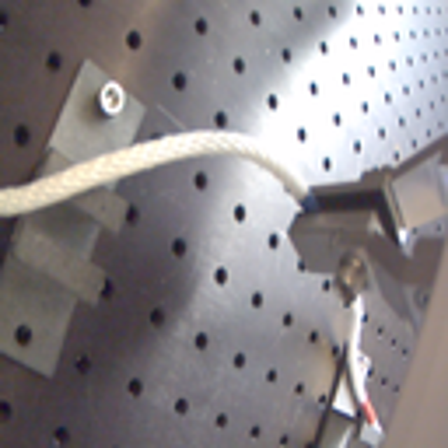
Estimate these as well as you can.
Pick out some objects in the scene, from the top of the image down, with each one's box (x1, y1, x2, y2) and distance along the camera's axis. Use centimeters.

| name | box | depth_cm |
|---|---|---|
| gray metal bracket | [0, 63, 144, 378] | 9.6 |
| silver bolt | [98, 80, 126, 119] | 12.8 |

